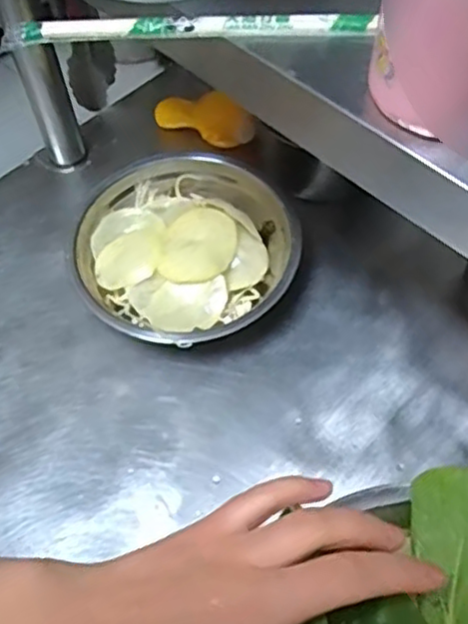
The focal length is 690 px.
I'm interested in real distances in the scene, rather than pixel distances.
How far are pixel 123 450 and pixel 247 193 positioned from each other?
0.267 meters

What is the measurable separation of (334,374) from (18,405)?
0.848ft

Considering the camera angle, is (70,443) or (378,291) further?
(378,291)

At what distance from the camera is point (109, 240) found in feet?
1.990

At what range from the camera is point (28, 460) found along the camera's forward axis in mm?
552

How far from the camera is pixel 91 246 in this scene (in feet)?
1.958

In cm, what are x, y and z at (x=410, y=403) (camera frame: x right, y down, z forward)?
(14.5, 7.5, 56.6)

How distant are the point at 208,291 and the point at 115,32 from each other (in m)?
0.257

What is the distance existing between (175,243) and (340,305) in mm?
157

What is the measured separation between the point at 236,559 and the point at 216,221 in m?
0.359

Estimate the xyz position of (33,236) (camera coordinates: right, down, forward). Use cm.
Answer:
(-18.8, -7.2, 65.5)

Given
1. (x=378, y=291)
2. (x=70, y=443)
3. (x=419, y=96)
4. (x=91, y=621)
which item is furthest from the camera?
(x=378, y=291)

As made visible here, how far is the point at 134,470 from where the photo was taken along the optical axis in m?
0.546

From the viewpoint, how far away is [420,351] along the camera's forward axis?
58.7cm

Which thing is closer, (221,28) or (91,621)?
(91,621)

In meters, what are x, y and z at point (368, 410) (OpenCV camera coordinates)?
(0.110, 0.080, 0.566)

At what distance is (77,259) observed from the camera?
0.594 m

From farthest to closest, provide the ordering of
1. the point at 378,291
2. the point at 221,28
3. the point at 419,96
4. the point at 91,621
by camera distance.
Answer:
the point at 378,291, the point at 221,28, the point at 419,96, the point at 91,621

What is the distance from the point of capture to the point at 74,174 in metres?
0.700

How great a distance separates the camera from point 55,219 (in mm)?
660

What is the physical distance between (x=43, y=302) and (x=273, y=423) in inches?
9.01

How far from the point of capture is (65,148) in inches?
26.81

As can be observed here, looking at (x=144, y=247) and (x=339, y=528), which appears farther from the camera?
(x=144, y=247)
